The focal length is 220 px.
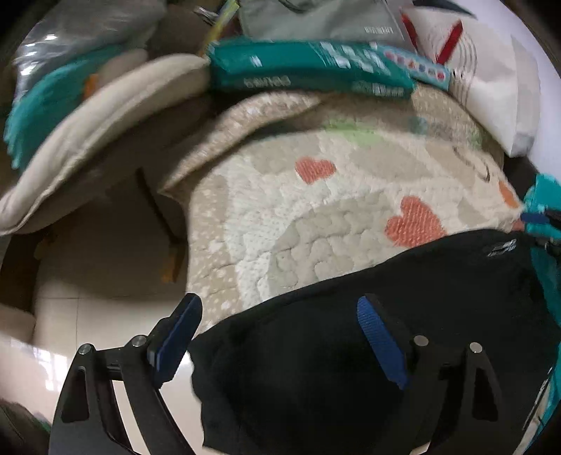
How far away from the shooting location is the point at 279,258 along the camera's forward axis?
0.166 m

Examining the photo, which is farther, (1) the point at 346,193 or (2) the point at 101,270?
(2) the point at 101,270

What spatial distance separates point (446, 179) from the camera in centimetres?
23.9

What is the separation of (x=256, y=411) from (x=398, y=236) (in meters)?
0.182

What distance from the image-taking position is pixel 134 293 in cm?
44.6

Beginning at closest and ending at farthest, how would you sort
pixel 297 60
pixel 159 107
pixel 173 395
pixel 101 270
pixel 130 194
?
pixel 159 107
pixel 297 60
pixel 173 395
pixel 101 270
pixel 130 194

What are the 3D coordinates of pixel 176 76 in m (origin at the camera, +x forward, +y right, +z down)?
(0.168, -0.113, -0.174)

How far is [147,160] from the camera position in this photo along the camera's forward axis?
0.218 m

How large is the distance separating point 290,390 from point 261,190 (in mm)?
167

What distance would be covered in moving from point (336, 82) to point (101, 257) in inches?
28.35

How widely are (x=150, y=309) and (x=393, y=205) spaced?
0.535m

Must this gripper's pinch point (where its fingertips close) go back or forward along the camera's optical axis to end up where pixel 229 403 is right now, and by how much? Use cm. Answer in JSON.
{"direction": "back", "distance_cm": 3.0}

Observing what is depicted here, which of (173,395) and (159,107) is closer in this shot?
(159,107)

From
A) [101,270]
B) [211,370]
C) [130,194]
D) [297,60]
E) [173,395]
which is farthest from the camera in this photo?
[130,194]

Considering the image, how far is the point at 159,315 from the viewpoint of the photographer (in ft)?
1.409

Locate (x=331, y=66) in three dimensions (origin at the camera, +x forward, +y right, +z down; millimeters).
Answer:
(217, 70, -227)

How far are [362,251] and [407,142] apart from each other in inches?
9.44

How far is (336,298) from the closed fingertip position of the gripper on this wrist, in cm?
4.5

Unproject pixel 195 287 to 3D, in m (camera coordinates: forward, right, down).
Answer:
(0.183, -0.077, 0.048)

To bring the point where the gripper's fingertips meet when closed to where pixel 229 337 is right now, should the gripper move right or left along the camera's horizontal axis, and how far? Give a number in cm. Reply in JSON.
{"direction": "left", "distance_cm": 3.4}

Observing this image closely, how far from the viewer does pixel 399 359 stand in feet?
0.197

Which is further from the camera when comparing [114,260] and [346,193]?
[114,260]

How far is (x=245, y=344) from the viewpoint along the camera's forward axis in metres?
0.130

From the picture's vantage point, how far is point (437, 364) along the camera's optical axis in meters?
0.049

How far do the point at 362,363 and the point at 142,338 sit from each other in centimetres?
12.4

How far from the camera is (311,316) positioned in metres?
0.138

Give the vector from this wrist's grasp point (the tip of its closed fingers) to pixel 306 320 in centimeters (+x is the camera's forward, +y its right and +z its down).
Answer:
(0.6, 1.8, 2.3)
